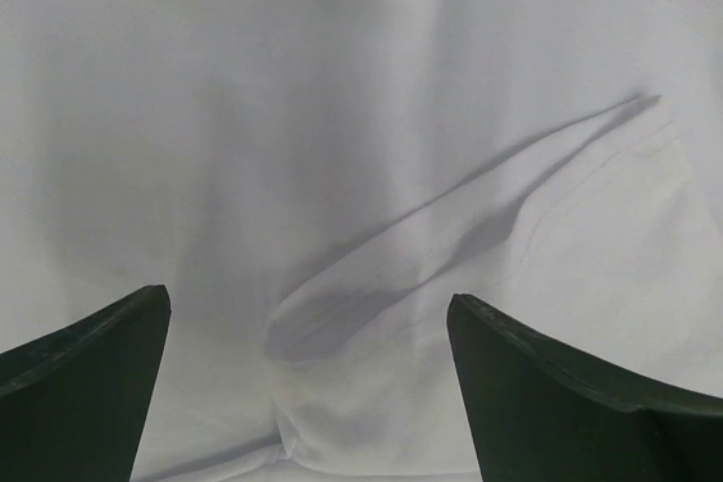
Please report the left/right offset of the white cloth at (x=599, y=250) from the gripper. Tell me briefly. Close to 0.103m to the right.
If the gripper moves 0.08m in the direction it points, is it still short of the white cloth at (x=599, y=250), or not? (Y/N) N
